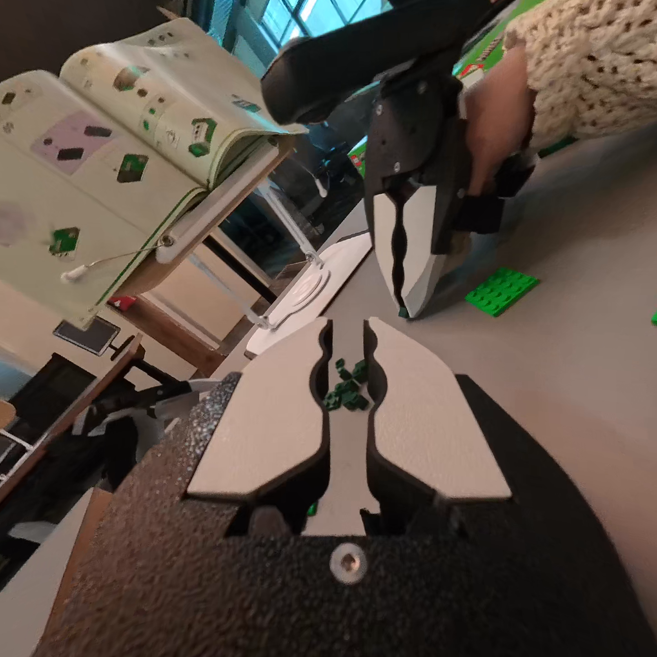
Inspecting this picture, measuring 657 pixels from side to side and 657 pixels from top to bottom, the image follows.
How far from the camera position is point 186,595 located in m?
0.045

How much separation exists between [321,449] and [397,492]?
1.9cm

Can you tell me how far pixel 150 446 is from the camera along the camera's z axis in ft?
1.246

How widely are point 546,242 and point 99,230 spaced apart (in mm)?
373

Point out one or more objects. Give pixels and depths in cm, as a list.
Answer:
- open instruction booklet (91, 150): 32.1 cm

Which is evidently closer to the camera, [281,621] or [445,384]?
[281,621]

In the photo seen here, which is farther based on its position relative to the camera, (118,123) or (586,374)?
(118,123)

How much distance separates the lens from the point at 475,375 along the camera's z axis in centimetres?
16.9

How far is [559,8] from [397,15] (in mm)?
90

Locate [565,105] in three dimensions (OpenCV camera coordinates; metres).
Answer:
(0.142, -0.131, 0.187)

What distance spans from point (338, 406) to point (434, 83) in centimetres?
20.8

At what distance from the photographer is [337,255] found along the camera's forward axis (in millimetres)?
482

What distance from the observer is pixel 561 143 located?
258 mm

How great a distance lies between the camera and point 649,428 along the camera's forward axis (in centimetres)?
10.2

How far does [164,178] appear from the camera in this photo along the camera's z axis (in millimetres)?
336

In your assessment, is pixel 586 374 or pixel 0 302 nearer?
pixel 586 374

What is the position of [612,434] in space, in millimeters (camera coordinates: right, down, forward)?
(105, 40, 109)

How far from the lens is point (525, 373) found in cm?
14.9
